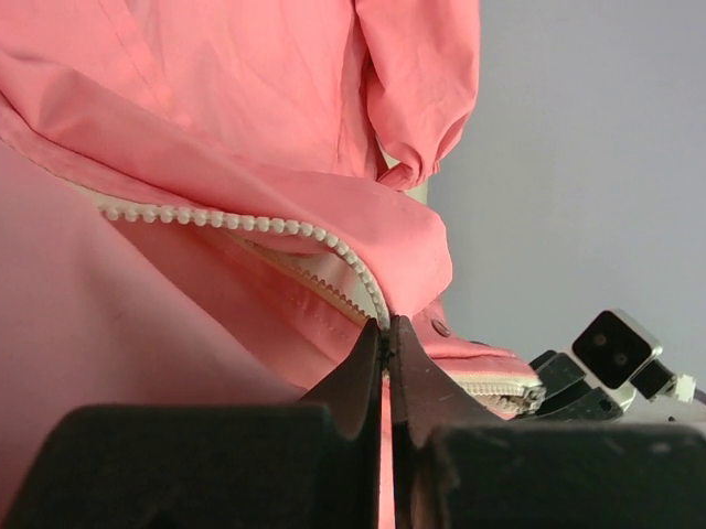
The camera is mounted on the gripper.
the white zipper at [245, 222] camera range (centimetres) = 13
range to the spot at pixel [662, 200] (centimetres) = 69
sensor-to-spot at pixel [75, 79] distance (centimetres) = 12
distance from camera to the spot at pixel [364, 276] (centimetres) = 14
Euclidean distance the spot at pixel [663, 131] to the white zipper at [245, 222] (centimetres) = 75
measured distance the spot at pixel [243, 298] to the spot at pixel [127, 25] (centimetres) = 8
the spot at pixel [127, 25] camera range (centimetres) = 14
